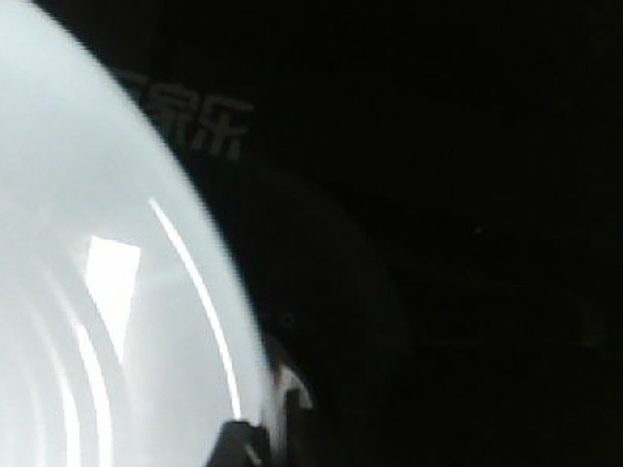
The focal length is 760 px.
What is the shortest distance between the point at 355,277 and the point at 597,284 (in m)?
0.051

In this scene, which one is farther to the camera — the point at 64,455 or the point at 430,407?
the point at 430,407

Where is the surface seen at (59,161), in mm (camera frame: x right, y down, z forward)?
(-43, -12, 128)

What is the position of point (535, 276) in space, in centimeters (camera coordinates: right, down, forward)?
(4.9, 0.9, 17.1)

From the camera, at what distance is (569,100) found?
174mm

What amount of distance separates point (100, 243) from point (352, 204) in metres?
0.070

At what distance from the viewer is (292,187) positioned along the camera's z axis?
0.185 meters

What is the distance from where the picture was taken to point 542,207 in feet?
0.566

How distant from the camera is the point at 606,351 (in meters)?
0.165

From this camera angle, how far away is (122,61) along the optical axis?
0.200 m

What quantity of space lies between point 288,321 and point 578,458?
6.9cm

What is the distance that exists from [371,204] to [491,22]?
4.9cm

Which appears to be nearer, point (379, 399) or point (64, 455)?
point (64, 455)

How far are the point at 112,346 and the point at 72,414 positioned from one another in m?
0.015

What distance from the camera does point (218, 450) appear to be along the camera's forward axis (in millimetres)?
99

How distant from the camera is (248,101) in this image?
0.190 meters

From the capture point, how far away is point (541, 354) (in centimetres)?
16.9

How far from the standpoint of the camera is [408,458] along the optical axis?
17.2 centimetres

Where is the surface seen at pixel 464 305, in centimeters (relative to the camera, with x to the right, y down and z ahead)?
(3.4, 1.6, 17.4)

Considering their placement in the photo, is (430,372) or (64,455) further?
(430,372)

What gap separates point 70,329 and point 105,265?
13 millimetres
